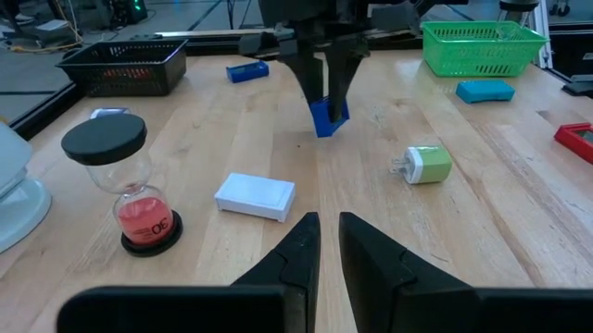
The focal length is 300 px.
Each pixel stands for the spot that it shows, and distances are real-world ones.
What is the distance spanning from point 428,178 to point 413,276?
22.6cm

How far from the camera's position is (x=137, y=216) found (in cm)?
21.3

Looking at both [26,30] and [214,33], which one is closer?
[214,33]

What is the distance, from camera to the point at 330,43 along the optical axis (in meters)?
0.270

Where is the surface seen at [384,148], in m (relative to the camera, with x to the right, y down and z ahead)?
(0.091, -0.023, 0.322)

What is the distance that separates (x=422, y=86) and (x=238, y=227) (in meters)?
0.345

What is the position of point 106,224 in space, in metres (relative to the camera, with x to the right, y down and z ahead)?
(-0.163, 0.046, 0.251)

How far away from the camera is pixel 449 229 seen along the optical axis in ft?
0.771

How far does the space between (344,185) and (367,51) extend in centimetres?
13.2

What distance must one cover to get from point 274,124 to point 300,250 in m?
0.306

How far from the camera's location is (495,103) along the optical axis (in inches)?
15.47

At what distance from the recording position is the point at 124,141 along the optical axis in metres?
0.172

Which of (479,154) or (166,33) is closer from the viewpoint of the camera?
(479,154)

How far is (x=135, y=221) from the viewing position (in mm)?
214

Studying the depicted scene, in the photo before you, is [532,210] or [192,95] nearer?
[532,210]

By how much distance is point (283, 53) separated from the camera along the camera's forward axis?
28.2 centimetres

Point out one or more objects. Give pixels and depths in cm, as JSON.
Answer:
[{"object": "white rectangular block", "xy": [255, 196], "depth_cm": 24.9}, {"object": "small red-sand hourglass", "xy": [130, 185], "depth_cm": 19.9}]

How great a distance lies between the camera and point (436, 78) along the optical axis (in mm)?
459
